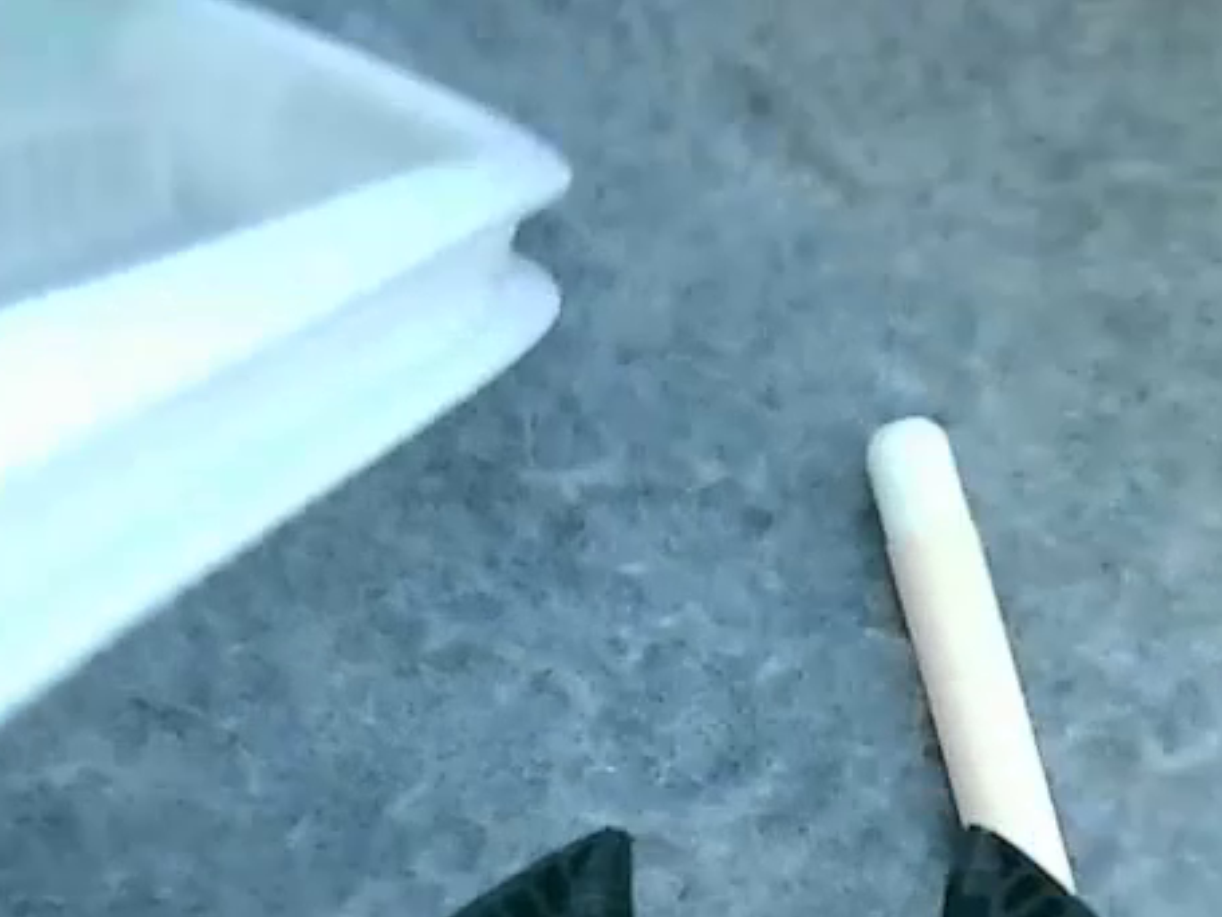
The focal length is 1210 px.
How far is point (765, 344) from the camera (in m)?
0.169
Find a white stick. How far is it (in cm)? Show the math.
Location: (960, 642)
Opposite edges: (921, 674), (1012, 649)
Span in pixels = √((1012 − 921)² + (674 − 649)²) = 94 px
True span ≈ 1.2 cm
Distance from the camera = focal length × true span / span in pixels = 1210 × 1.2 / 94 = 15.4 cm
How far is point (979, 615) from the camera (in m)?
0.160
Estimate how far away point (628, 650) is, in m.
0.168
